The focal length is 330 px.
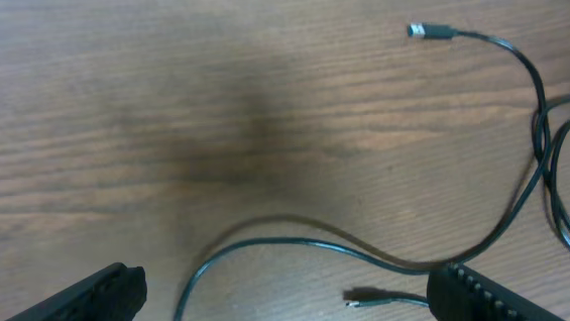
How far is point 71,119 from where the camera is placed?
0.253 metres

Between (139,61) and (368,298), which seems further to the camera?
(139,61)

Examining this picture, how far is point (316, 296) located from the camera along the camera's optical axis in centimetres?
22.7

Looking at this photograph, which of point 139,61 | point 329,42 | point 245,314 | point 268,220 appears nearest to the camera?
point 245,314

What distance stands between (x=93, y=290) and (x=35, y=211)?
8.03 inches

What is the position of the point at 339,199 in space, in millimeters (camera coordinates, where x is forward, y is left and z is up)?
(250, -42, -30)

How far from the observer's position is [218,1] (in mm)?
300

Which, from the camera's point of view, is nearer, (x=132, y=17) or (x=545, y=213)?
(x=545, y=213)

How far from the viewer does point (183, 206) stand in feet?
0.785

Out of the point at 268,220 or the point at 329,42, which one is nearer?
the point at 268,220

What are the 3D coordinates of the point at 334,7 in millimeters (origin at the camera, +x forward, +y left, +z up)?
(308, -46, 143)

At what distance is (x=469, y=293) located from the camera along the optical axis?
0.076 metres

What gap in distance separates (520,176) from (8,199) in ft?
1.292

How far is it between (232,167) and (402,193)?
13.4cm

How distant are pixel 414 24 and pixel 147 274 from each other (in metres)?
0.311

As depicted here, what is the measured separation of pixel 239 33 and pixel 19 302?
0.256 metres

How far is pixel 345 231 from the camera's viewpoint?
243 millimetres

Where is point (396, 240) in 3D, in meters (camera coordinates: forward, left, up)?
(0.244, -0.084, -0.060)

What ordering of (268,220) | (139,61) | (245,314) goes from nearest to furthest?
(245,314) → (268,220) → (139,61)

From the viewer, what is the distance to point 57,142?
0.809 feet

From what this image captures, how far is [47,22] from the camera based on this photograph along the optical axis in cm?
27.9

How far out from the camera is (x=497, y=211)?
25.7cm

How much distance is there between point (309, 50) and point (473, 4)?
0.180 metres
